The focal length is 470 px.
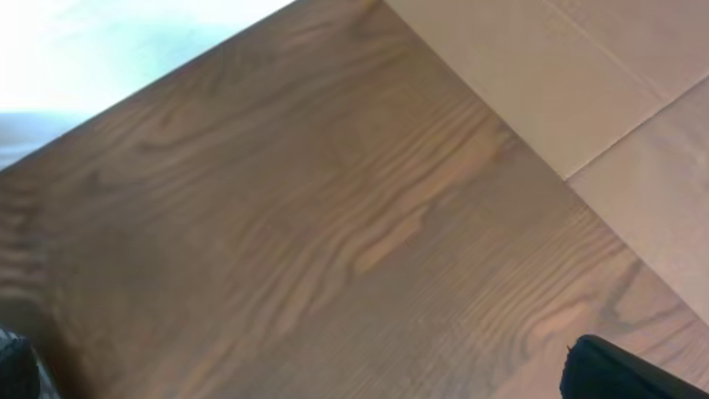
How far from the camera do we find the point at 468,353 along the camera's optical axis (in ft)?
1.673

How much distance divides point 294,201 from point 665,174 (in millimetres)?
380

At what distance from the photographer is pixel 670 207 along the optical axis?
50.4 centimetres

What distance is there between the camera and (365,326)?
50.7 cm

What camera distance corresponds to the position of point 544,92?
54.3 cm

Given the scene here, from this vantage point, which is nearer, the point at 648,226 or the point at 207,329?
the point at 207,329

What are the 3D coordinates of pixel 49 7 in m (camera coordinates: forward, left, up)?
(0.408, 0.284, 0.179)

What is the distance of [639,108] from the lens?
1.532ft

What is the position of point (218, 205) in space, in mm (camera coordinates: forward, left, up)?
(534, 160, -8)

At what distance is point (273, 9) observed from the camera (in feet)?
2.074

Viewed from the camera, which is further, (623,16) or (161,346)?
(161,346)

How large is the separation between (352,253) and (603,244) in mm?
297

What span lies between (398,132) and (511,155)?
144mm

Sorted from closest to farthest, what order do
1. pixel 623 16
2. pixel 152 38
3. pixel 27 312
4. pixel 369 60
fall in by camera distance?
1. pixel 623 16
2. pixel 27 312
3. pixel 152 38
4. pixel 369 60

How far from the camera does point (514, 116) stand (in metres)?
0.601

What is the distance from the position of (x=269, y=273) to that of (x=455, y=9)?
0.382 metres

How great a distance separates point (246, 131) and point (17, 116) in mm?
253

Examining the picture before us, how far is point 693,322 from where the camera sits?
553mm

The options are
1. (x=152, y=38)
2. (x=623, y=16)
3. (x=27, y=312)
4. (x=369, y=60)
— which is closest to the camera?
(x=623, y=16)

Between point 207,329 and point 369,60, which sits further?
point 369,60

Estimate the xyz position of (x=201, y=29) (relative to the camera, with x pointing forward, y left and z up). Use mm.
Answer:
(568, 191, 212)

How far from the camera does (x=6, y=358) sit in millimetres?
74

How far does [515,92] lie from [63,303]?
569 mm
